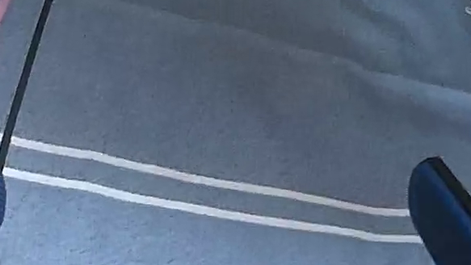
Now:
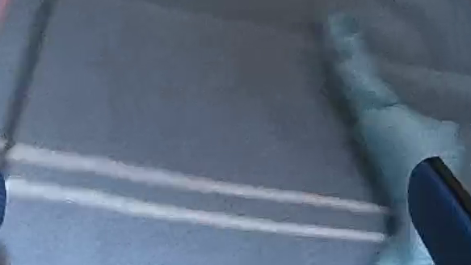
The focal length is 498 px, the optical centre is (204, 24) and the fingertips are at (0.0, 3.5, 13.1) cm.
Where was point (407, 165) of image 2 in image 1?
[384, 165]
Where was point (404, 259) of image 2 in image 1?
[384, 254]
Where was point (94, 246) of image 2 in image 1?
[90, 231]
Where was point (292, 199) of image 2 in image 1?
[277, 194]
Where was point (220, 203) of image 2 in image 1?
[209, 195]
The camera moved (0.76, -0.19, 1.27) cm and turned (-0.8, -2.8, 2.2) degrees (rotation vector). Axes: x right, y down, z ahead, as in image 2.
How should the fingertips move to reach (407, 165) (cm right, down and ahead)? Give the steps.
Same point in image 1: (384, 165)
Lens distortion: too large to triangulate
Estimated depth ≈ 19.6 cm
Right of the camera ≈ 8.8 cm
Down from the camera ≈ 6.1 cm
From the fingertips = (right, down, depth) − fingertips = (8.8, 6.1, 19.6) − (0.0, 3.5, 13.1) = (8.8, 2.6, 6.5) cm
Is that point where the fingertips would close? no
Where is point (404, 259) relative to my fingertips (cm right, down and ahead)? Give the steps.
Same point in image 1: (384, 254)
Lens distortion: too large to triangulate
Estimated depth ≈ 17.3 cm
Right of the camera ≈ 8.1 cm
Down from the camera ≈ 9.5 cm
From the fingertips = (right, down, depth) − fingertips = (8.1, 9.5, 17.3) − (0.0, 3.5, 13.1) = (8.1, 6.0, 4.2) cm
Is that point where the fingertips would close? no
